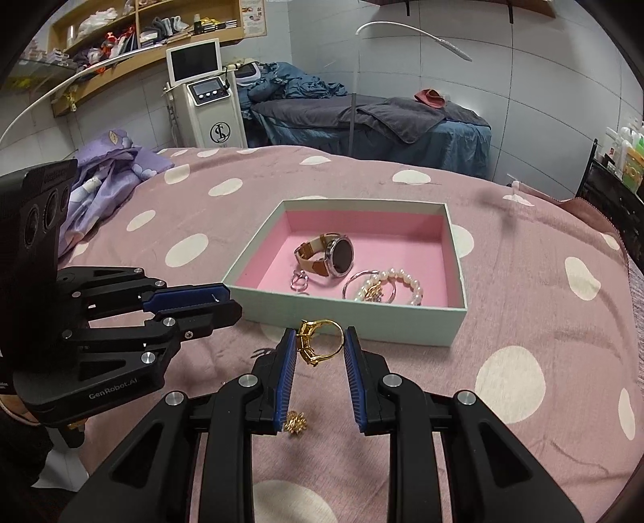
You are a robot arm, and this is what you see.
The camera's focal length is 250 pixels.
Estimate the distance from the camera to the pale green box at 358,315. 17.5 cm
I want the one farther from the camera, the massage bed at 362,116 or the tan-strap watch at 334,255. the massage bed
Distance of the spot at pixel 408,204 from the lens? 25.7 cm
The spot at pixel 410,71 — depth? 110.6 cm
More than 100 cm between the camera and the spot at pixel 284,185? no
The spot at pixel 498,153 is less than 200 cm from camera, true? yes
